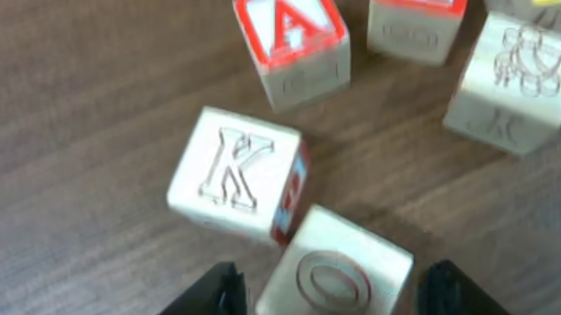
the pale carved cube at (517,82) depth ... 12.8 centimeters
sensor-to-pixel (560,253) distance ... 14.0 centimeters
farther target (pixel (517,124), pixel (146,292)) ... Pixel (146,292)
measured depth of pixel (500,92) ... 12.8 centimeters
straight-line distance the pale carved cube at (517,82) to pixel (560,253) ... 6.0 centimeters
true distance pixel (453,242) to pixel (93,128) ... 13.8 centimeters
